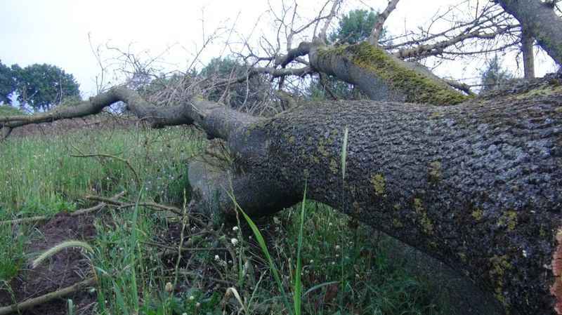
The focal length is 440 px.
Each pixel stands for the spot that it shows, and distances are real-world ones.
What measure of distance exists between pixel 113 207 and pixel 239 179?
1348 mm

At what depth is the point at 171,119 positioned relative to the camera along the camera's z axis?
4.85m

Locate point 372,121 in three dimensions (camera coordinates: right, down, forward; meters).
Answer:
(0.42, -0.17, 2.03)

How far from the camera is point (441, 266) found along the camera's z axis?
2.29 m

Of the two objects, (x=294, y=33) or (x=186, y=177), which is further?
(x=294, y=33)

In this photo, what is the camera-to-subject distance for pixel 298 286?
1.28 m

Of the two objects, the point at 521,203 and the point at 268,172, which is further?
the point at 268,172

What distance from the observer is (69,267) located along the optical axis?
2.95 m

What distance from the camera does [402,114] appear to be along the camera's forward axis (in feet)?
6.34

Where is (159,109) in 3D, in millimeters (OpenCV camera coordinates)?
(-1387, -544, 5055)

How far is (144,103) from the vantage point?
5.48 m

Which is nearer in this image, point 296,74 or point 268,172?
point 268,172

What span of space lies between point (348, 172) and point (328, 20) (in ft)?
13.2

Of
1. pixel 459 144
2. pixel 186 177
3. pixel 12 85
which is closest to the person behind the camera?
pixel 459 144

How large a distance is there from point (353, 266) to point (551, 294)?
5.46ft

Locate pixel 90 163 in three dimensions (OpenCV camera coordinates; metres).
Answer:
(-2.25, 0.07, 5.25)

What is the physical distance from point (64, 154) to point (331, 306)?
4.62 m

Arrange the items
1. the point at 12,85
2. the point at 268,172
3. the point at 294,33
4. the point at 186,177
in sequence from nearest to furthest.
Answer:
the point at 268,172
the point at 186,177
the point at 294,33
the point at 12,85

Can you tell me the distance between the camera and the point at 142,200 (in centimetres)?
359

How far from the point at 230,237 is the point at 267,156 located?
3.13 feet

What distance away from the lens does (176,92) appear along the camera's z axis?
5.44 metres

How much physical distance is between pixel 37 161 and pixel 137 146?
1172 millimetres

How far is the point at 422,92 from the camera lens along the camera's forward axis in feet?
10.2
